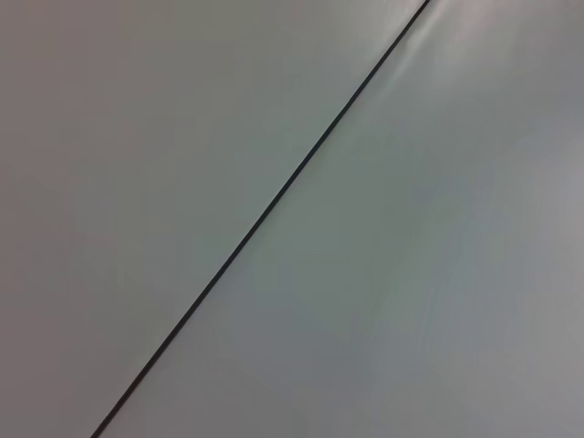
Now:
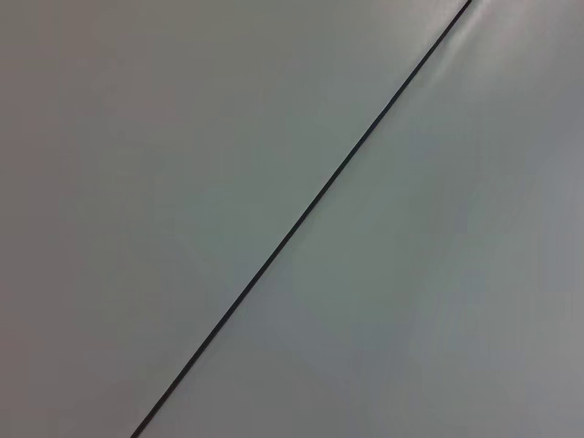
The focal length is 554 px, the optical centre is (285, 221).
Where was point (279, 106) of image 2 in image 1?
[233, 105]
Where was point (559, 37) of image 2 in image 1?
[517, 38]
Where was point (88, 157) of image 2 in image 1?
[21, 158]
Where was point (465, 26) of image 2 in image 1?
[424, 26]
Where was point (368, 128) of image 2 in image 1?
[326, 128]
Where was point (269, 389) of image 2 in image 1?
[223, 405]
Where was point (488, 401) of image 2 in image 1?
[451, 408]
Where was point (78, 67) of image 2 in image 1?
[11, 62]
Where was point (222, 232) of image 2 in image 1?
[172, 238]
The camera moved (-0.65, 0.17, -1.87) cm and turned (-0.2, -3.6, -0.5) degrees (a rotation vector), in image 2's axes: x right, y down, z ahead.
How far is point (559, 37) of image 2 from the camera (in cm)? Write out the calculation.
Match in image 1: (517, 38)
Lens distortion: small
Without the rotation = (517, 38) rotated by (0.2, 3.6, 0.5) degrees = (561, 33)
Shift in y = 33 - 37 = -4 px, too small to triangulate
Depth ≈ 55.1 cm
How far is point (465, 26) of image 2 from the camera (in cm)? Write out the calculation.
Match in image 1: (424, 26)
Lens distortion: small
Without the rotation = (424, 26) rotated by (0.2, 3.6, 0.5) degrees = (464, 22)
Shift in y = 22 - 26 = -4 px, too small to triangulate
Depth ≈ 50.9 cm
